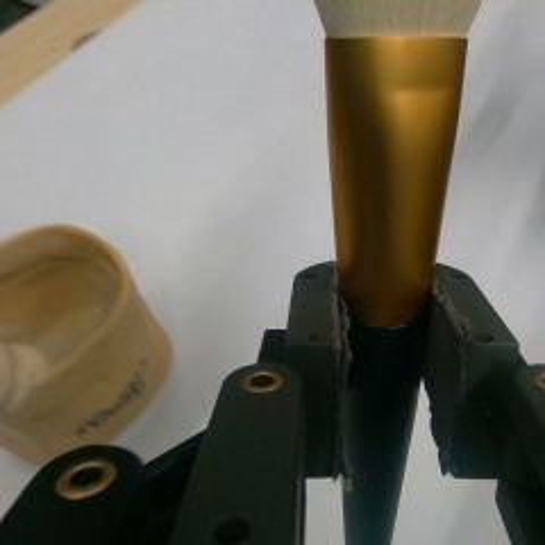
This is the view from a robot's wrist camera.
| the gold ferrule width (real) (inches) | 0.8 |
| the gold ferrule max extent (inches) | 1.9 |
